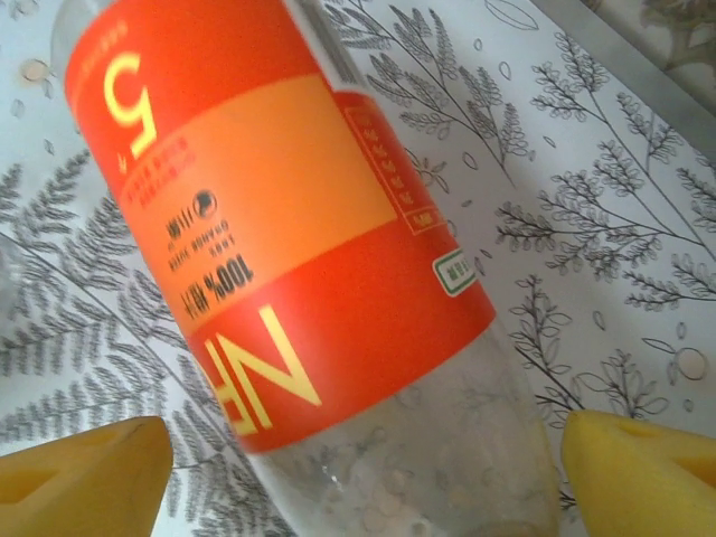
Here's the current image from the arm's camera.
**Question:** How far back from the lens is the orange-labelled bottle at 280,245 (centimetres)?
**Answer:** roughly 7 centimeters

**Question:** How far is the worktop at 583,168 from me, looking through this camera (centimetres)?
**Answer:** roughly 14 centimeters

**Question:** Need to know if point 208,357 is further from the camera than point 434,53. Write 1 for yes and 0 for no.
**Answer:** 0

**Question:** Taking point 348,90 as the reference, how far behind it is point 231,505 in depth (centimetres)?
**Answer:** roughly 3 centimeters

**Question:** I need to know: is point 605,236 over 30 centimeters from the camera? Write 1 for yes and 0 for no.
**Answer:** 0

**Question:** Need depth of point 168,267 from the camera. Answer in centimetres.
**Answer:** roughly 7 centimeters

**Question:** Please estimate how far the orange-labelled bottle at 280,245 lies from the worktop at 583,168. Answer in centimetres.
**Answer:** roughly 11 centimeters

